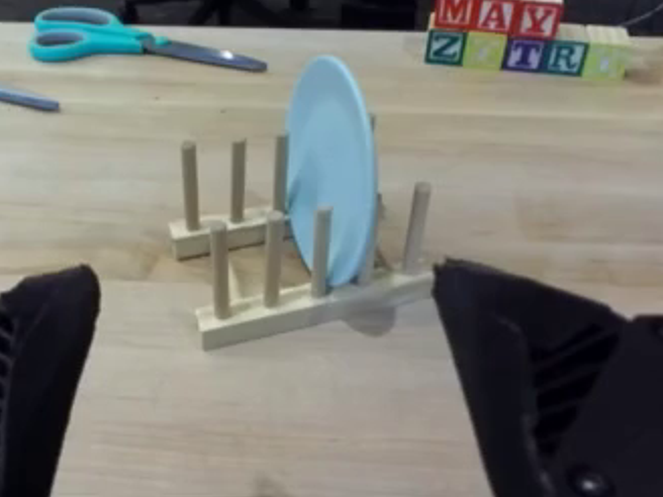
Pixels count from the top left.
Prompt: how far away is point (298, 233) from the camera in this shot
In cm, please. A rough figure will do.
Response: around 41 centimeters

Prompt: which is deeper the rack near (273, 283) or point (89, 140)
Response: point (89, 140)

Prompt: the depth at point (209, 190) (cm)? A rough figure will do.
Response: around 46 centimeters

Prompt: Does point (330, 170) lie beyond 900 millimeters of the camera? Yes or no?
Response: no

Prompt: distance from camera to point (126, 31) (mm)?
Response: around 589 millimeters

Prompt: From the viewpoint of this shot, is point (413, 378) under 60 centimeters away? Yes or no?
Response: yes

